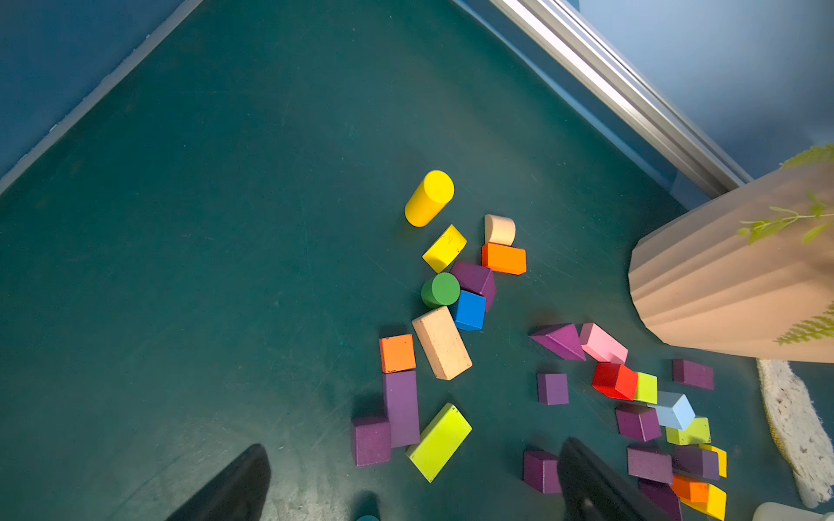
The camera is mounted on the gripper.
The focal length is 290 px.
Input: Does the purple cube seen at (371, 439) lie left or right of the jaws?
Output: left
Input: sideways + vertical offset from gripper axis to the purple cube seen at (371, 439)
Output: left by 0.032 metres, then down by 0.124 metres
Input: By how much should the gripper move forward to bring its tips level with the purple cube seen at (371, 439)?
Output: approximately 0.096 metres
